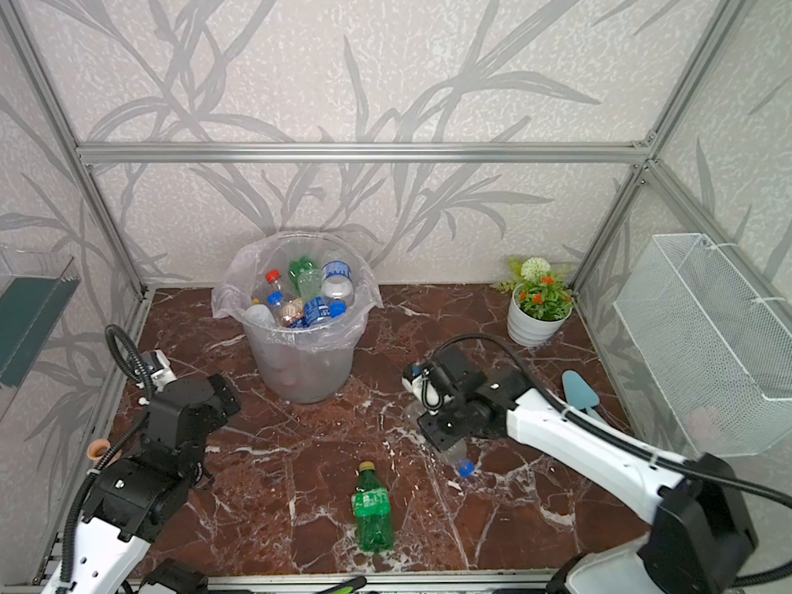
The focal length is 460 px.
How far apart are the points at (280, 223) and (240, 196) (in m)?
0.12
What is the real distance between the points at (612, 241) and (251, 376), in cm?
92.7
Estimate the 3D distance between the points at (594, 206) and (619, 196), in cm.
5.5
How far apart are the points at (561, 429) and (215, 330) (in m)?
0.84
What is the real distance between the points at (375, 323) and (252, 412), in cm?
37.5
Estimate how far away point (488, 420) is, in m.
0.59
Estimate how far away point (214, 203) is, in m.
1.08
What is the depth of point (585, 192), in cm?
106.3
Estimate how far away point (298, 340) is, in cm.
78.7
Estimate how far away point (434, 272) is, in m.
1.25
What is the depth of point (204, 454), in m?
0.57
